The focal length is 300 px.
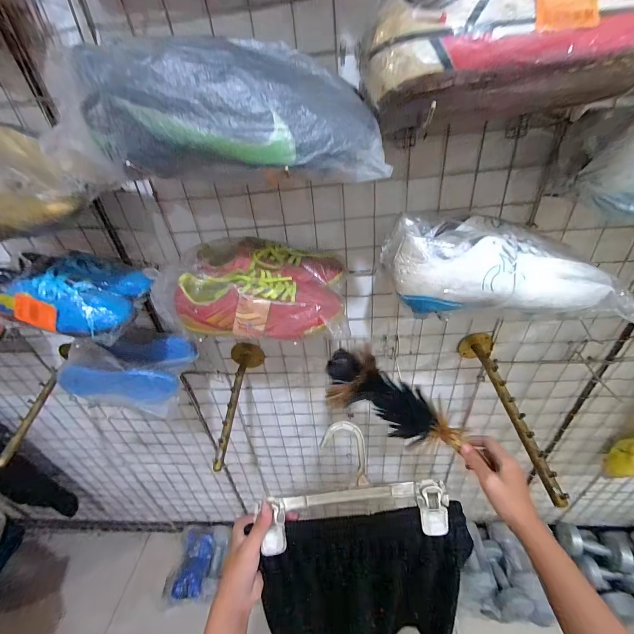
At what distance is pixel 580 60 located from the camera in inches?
8.59

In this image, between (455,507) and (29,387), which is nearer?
(455,507)

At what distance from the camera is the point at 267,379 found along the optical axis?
73.2 cm

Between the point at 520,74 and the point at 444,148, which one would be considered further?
the point at 444,148

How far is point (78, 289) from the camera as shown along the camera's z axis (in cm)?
41.4

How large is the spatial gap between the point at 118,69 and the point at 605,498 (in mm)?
1546

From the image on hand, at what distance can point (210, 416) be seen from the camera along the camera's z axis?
81.2cm

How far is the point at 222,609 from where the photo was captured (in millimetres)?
334

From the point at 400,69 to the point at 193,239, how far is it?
393 millimetres

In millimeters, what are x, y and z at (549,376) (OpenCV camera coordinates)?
(521, 134, 668)

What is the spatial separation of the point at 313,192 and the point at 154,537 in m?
1.509

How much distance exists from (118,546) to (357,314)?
1439mm

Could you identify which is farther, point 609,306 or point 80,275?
point 80,275

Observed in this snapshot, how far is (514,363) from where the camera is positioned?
0.654m

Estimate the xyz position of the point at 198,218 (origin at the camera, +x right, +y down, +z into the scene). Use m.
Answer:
(-0.197, -0.164, 0.497)

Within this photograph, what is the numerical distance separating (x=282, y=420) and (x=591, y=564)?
1.136 m

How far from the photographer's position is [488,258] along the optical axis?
13.70 inches

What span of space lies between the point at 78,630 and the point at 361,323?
1523 mm

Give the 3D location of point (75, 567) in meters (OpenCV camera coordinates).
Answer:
(-0.934, 0.971, 1.158)

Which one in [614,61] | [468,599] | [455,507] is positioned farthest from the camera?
[468,599]

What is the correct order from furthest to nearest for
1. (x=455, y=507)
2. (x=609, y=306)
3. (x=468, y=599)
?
(x=468, y=599) → (x=455, y=507) → (x=609, y=306)

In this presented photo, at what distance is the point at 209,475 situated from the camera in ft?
3.365

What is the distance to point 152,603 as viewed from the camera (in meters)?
1.120
